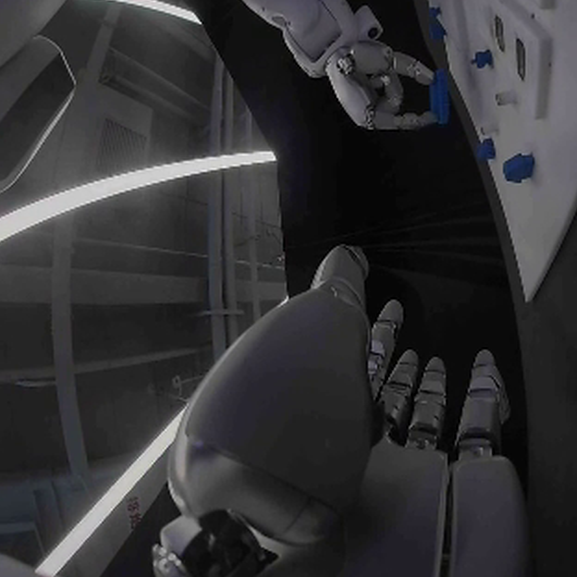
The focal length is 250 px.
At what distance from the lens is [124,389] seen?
2138 mm

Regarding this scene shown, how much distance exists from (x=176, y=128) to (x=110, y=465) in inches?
114.20

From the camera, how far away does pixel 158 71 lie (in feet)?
7.872

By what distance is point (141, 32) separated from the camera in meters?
2.170

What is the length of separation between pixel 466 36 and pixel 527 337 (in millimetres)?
272

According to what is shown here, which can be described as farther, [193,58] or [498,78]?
[193,58]

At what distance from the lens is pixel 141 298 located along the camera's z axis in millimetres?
1916

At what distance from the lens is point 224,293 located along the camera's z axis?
7.578 feet

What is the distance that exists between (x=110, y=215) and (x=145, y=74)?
1415 millimetres

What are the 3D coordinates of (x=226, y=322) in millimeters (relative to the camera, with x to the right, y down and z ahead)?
(-539, 238, 2187)

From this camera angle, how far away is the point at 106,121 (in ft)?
6.501

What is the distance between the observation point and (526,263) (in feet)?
0.541

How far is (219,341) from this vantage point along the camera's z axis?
84.35 inches

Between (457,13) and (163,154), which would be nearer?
(457,13)

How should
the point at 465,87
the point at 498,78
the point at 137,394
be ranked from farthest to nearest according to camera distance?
the point at 137,394
the point at 465,87
the point at 498,78

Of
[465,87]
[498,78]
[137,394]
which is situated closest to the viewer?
[498,78]

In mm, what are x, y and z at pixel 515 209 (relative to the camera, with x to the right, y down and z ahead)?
(212, -58, 175)

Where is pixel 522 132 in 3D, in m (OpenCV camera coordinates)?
(0.168, -0.091, 0.121)

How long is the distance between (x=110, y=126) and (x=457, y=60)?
9.480ft

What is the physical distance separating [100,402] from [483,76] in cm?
282.6

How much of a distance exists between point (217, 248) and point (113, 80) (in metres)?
1.927

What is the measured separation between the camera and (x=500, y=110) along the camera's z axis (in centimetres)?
15.4
